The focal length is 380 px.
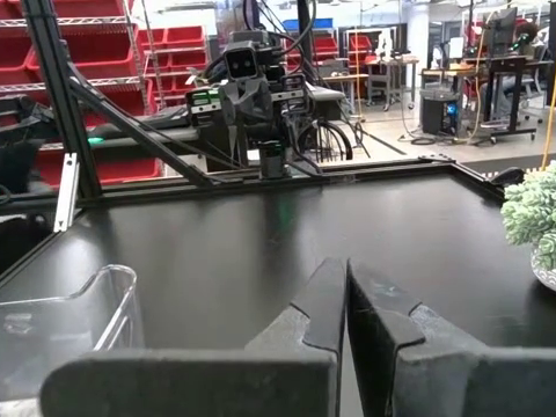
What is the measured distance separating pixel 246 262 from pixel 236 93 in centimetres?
25.2

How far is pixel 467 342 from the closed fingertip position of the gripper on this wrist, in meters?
0.052

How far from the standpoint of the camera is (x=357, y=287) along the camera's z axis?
0.272 feet

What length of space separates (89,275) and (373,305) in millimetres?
494

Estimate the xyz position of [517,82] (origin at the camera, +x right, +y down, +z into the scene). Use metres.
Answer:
(2.662, -1.400, 3.952)

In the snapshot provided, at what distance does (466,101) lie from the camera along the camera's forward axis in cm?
438.3

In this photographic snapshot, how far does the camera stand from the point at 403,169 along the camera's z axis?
0.762 metres

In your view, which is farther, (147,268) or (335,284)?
(147,268)

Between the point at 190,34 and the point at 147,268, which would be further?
the point at 190,34

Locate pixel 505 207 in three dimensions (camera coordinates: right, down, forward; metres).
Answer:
(0.208, -0.001, 0.326)

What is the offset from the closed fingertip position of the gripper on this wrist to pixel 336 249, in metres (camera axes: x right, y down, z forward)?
(0.059, 0.034, 0.376)

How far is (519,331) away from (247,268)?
289 millimetres

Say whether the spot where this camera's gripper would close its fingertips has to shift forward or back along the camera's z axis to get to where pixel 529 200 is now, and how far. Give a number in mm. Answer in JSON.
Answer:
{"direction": "forward", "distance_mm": 195}

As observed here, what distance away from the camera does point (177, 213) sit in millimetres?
668

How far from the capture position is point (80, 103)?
0.704m

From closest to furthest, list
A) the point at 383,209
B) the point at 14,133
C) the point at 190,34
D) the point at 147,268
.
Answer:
the point at 147,268, the point at 383,209, the point at 14,133, the point at 190,34

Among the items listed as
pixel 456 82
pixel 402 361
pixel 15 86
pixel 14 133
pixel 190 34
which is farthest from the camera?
pixel 456 82

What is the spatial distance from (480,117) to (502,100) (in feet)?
1.207

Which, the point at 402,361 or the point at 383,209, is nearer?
the point at 402,361

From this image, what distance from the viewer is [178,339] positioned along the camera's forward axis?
342 millimetres

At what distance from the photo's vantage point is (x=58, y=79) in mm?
667

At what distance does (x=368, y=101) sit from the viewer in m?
4.750

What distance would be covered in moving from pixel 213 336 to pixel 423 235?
31.2cm

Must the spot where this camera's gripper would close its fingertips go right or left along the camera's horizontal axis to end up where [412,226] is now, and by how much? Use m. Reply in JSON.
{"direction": "right", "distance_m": 0.178}

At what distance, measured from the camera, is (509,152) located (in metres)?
3.566

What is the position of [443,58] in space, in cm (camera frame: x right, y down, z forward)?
(202.6, -183.9, 443.3)
